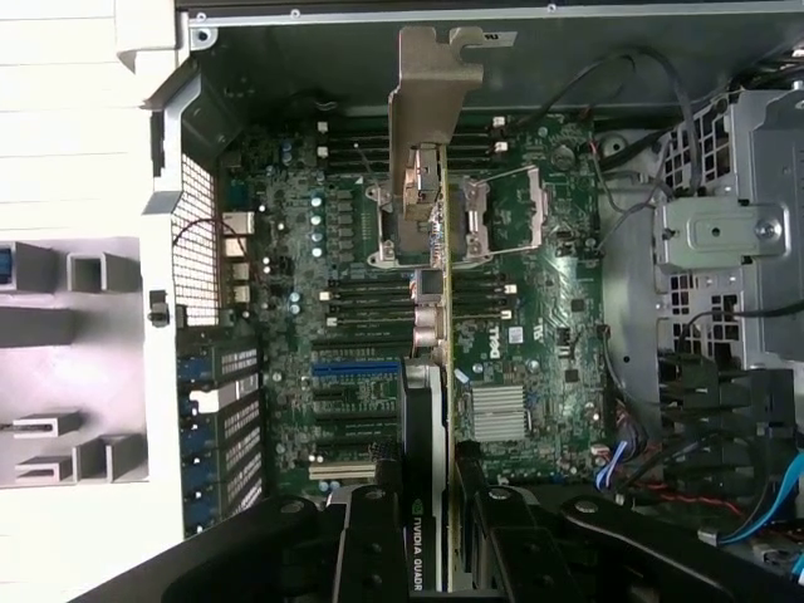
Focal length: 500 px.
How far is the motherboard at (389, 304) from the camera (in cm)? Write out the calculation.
Real span ≈ 29.4 cm
Edges: (244, 314), (599, 290)
Span in the image = sqrt((599 - 244)^2 + (314 - 290)^2) = 356 px
Distance from the camera = focal length * real span / span in the image = 500 * 29.4 / 356 = 41.3 cm
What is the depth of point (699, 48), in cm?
31.8
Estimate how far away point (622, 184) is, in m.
0.431
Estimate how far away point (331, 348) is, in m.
0.404
